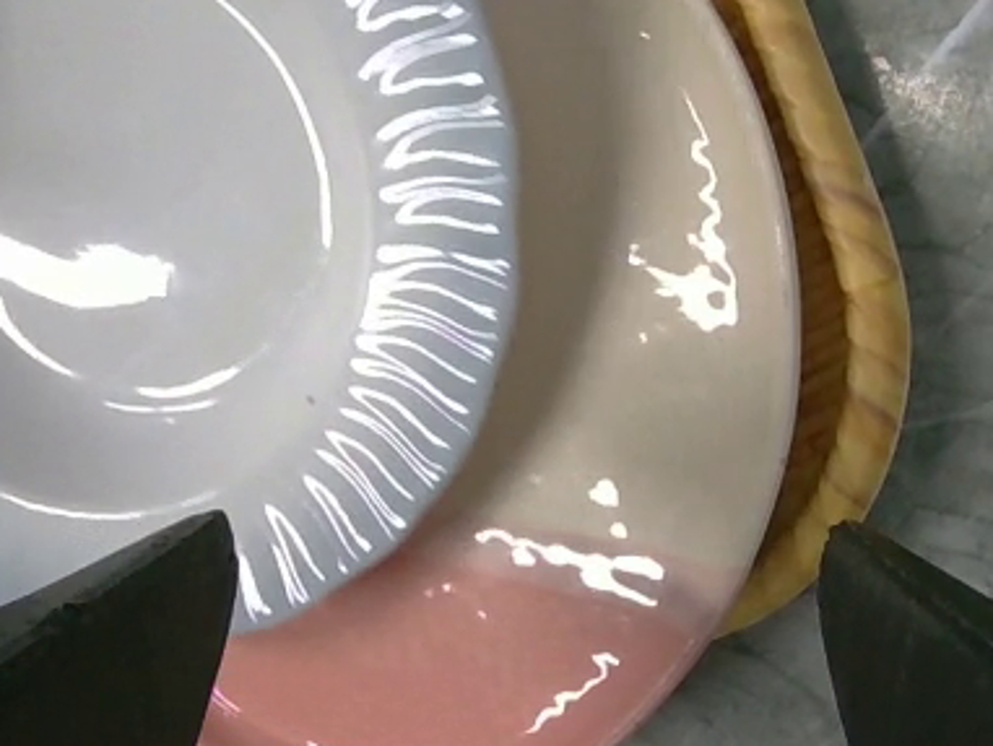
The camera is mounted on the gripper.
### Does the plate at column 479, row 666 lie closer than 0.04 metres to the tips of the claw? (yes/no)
No

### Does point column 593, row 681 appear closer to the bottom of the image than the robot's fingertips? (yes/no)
Yes

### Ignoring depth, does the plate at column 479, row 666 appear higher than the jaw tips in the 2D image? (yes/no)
No

